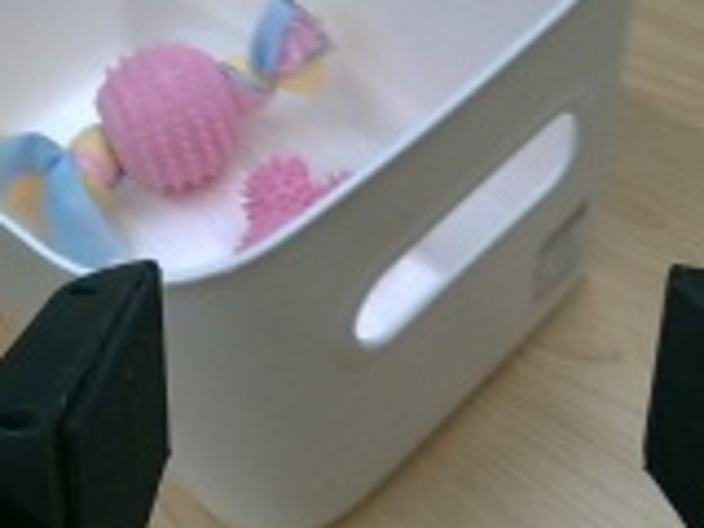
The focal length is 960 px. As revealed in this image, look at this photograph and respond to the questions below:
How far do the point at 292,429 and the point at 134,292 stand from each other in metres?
0.149

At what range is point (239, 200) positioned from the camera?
1.242 feet

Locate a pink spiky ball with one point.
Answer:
[182, 125]

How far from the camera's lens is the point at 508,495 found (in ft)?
0.986

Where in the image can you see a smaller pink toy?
(275,209)

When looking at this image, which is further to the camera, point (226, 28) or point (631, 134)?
point (226, 28)

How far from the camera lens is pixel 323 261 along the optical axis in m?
0.197

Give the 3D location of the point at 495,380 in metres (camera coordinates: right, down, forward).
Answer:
(0.049, 0.040, 0.327)

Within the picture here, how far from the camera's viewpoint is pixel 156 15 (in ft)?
1.447

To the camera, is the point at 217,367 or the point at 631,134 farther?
the point at 631,134

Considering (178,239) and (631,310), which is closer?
(631,310)

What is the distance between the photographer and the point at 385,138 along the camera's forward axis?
39.3 cm

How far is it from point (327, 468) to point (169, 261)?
0.457ft

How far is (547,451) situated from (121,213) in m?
0.190

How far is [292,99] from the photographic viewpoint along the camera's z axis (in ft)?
1.349

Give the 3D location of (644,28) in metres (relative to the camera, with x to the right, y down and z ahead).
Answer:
(0.129, -0.104, 0.430)

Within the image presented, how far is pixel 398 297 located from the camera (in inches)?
13.71

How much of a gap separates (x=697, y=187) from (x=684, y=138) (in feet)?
0.087

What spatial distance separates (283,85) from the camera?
16.22 inches
